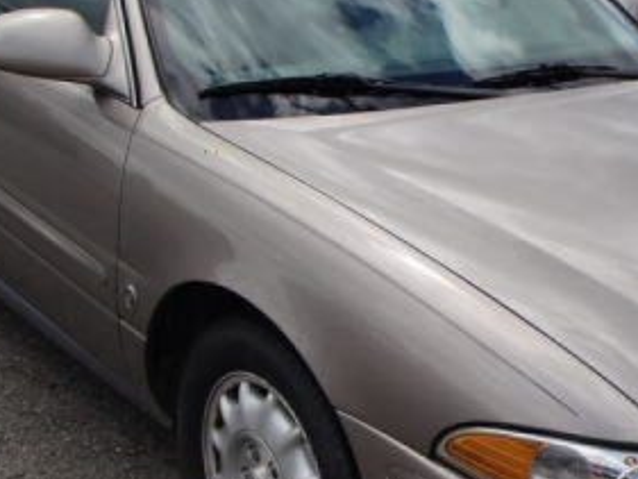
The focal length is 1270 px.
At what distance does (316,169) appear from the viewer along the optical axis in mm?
2640

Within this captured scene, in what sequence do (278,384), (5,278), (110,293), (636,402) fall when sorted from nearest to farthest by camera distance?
(636,402) < (278,384) < (110,293) < (5,278)

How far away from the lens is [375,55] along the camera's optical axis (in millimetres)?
3101

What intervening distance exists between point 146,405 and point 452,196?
97 cm

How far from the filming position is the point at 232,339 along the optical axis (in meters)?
2.61

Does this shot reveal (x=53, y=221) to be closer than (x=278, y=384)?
No

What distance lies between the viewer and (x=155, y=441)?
11.5 ft

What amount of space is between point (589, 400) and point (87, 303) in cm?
152

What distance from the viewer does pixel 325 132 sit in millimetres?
2803

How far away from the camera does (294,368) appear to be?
2448mm

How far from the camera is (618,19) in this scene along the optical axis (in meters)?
3.70

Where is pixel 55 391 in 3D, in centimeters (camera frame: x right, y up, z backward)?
(-75, -44, -378)

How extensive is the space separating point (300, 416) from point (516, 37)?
139cm

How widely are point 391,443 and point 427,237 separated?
16.1 inches

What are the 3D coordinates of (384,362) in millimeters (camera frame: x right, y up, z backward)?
(116, -215, -2223)

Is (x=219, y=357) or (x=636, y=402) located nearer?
(x=636, y=402)

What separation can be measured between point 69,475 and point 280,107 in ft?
3.78

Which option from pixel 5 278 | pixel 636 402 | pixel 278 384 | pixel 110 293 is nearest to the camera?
pixel 636 402

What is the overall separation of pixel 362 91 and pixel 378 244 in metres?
0.70

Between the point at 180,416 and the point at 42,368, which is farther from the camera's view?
the point at 42,368

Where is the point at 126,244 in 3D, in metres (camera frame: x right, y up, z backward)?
(-0.43, -0.01, -2.94)

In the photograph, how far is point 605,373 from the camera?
6.80 feet

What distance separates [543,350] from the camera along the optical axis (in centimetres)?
211
